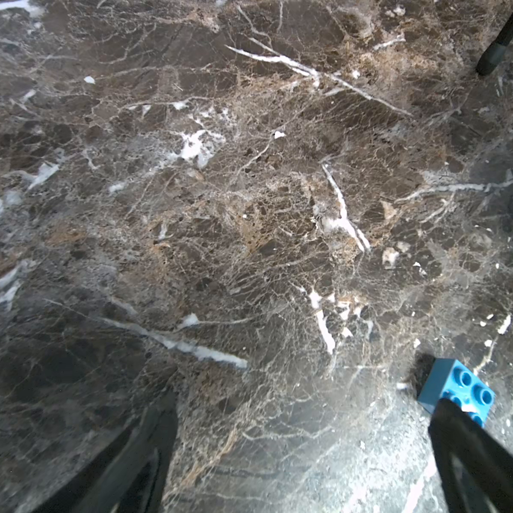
For the fingers to line up with the blue brick near <451, 381>, the hand should shift 95 millimetres to the right.
The remaining forward travel before the fingers are even with the blue brick near <451, 381> is 62 millimetres.
